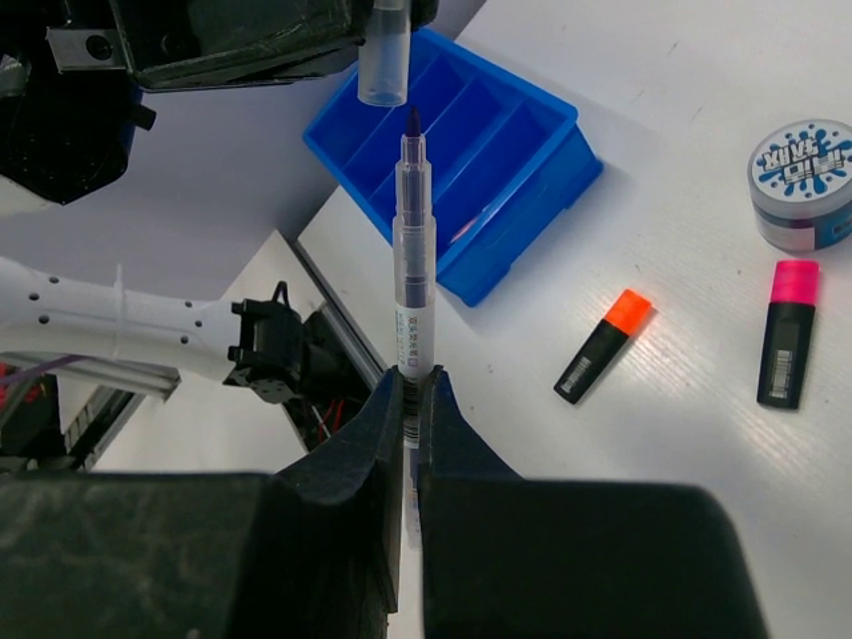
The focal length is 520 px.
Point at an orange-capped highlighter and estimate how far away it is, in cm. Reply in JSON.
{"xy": [626, 318], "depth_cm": 42.6}
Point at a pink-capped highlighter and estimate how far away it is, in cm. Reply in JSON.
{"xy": [791, 313], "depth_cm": 35.7}
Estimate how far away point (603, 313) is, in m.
0.453
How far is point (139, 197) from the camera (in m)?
0.665
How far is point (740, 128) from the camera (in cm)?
43.7
